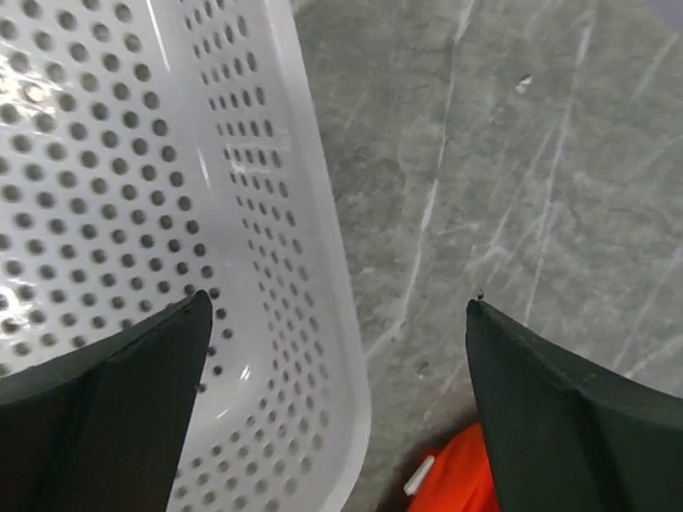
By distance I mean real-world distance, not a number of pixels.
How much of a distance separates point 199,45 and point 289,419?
7.04 inches

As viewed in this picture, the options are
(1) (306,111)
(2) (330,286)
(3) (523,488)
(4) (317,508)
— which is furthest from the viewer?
(4) (317,508)

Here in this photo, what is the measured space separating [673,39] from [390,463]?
1.219 feet

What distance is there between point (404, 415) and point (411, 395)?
0.01 m

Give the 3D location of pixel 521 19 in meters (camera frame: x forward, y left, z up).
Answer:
(0.292, -0.109, 0.144)

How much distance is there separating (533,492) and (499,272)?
25.9cm

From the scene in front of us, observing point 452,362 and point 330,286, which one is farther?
point 452,362

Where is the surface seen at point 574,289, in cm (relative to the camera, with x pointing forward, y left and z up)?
(37.5, -18.0, -2.6)

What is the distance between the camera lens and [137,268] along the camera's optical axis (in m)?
0.24

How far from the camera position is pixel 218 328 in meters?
0.26

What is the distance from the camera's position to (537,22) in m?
0.30

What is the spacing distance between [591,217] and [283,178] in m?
0.27

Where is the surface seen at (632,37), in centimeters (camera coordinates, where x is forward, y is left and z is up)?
(33.4, -20.4, 15.4)

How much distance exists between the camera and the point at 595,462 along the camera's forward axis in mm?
67

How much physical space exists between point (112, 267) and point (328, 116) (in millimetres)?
130

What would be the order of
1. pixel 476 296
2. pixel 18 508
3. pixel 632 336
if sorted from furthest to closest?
pixel 632 336 → pixel 476 296 → pixel 18 508

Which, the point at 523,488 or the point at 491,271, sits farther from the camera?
the point at 491,271

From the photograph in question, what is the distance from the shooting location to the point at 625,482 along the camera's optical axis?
0.195 feet

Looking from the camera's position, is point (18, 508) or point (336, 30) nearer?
point (18, 508)

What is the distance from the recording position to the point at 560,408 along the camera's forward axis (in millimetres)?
79

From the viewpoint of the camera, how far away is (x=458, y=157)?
298mm

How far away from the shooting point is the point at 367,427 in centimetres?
21.4

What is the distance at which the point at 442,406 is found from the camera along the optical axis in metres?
0.34
